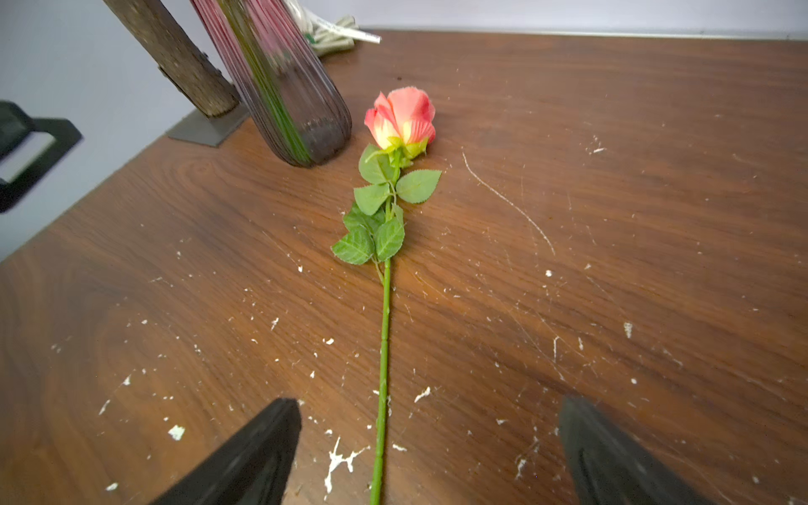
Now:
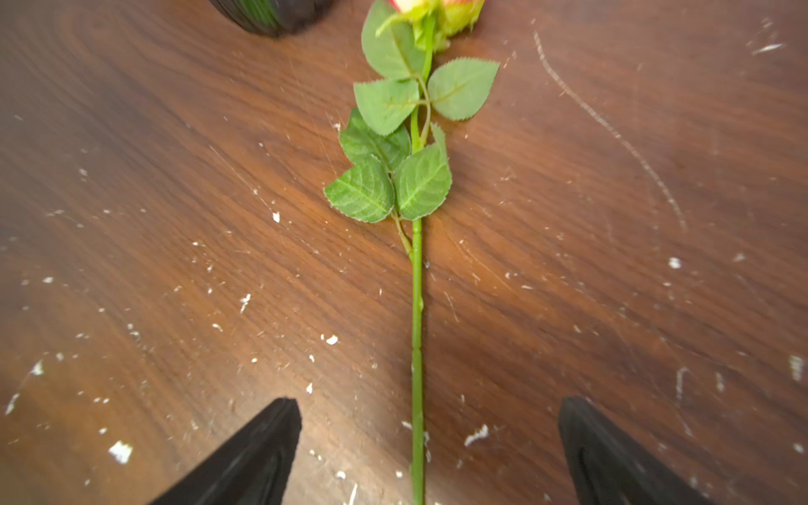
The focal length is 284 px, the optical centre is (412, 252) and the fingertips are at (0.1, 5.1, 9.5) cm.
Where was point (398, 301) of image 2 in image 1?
[374, 312]
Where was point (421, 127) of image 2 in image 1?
[391, 207]
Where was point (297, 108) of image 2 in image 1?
[319, 205]
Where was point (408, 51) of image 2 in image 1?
[386, 168]
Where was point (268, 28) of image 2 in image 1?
[305, 163]
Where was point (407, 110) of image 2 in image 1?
[382, 199]
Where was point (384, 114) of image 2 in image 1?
[371, 203]
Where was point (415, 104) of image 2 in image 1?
[387, 195]
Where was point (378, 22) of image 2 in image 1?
[367, 155]
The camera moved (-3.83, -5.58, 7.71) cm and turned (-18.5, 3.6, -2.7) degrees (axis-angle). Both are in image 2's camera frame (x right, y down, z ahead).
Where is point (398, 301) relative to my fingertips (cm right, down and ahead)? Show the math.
Match in image 1: (374, 312)
Lens distortion: small
Without the rotation = (374, 312) rotated by (18.5, -3.6, 2.7) degrees = (356, 217)
Disparity in y = 217 - 301 = -84 px
Pixels from centre = 217 - 252 = -35 px
Depth = (focal length × move down - pixels from centre × move ahead) / disparity = (284 × (-5.58) - (-35) × 7.71) / (-84) = (-1584.72 - (-269.85)) / (-84) = -1314.87 / (-84) = 15.7 cm
Right of the camera ≈ -0.8 cm
Down from the camera ≈ 2.5 cm
Offset = (right, down, depth) - fingertips = (-0.8, 2.5, 15.7) - (0.1, 5.1, 9.5) = (-0.9, -2.6, 6.2) cm
Between the fingers? no
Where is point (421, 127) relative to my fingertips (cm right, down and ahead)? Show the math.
Match in image 1: (391, 207)
Lens distortion: small
Without the rotation = (391, 207) rotated by (18.5, -3.6, 2.7) degrees = (374, 102)
Disparity in x = 374 - 421 = -47 px
Pixels from centre = 374 - 412 = -38 px
Depth = (focal length × move right - pixels from centre × move ahead) / disparity = (284 × (-3.83) - (-38) × 7.71) / (-47) = (-1087.72 - (-292.98)) / (-47) = -794.74 / (-47) = 16.9 cm
Right of the camera ≈ 0.6 cm
Down from the camera ≈ -7.0 cm
Offset = (right, down, depth) - fingertips = (0.6, -7.0, 16.9) - (0.1, 5.1, 9.5) = (0.5, -12.1, 7.4) cm
Between the fingers? no
